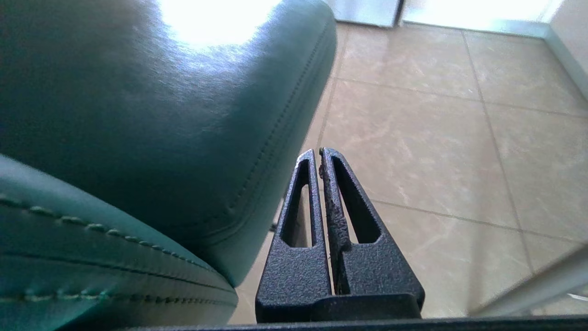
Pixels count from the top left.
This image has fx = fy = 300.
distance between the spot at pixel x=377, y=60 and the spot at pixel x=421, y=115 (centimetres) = 38.9
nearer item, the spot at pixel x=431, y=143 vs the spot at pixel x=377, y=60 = spot at pixel x=431, y=143
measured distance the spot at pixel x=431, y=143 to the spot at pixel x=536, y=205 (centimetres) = 34.7
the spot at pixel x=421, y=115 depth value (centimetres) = 111.7
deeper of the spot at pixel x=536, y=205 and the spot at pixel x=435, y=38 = spot at pixel x=435, y=38
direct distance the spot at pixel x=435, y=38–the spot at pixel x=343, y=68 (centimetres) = 61.0
